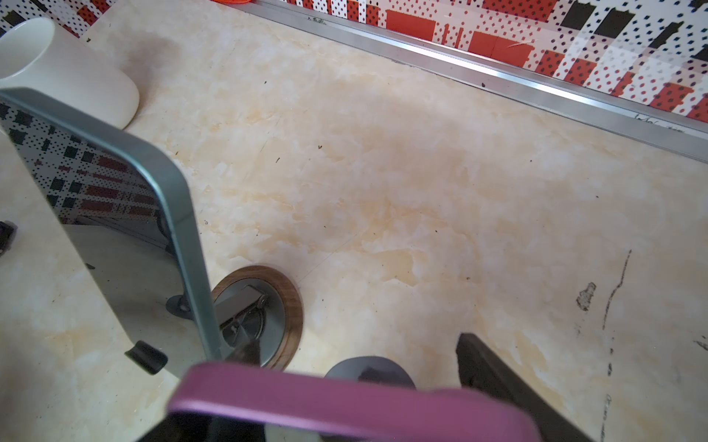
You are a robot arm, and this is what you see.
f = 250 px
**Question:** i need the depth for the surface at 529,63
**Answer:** Around 0.29 m.

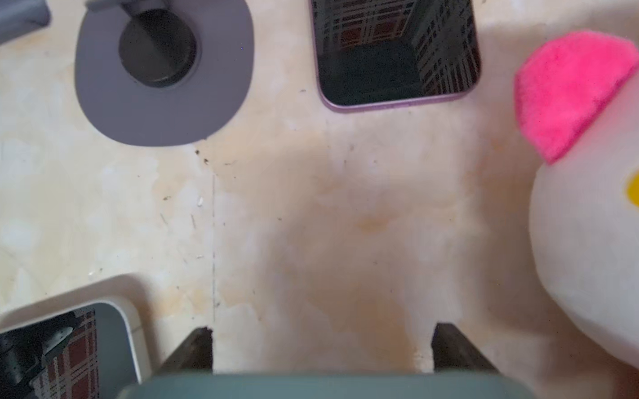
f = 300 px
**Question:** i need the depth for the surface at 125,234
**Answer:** Around 0.13 m.

